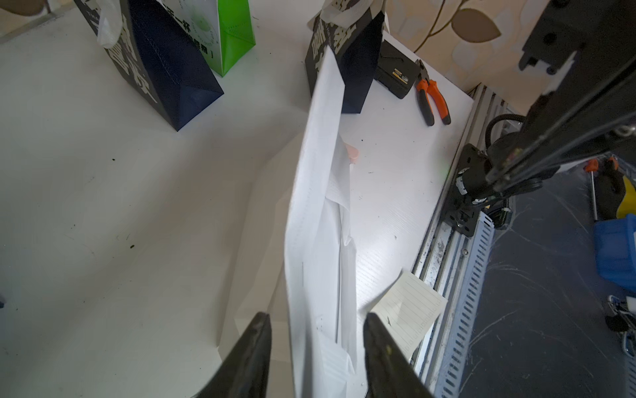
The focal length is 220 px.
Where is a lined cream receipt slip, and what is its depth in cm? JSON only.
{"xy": [411, 304], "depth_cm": 35.7}
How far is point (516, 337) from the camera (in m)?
0.383
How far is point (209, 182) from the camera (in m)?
0.336
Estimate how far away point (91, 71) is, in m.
0.342
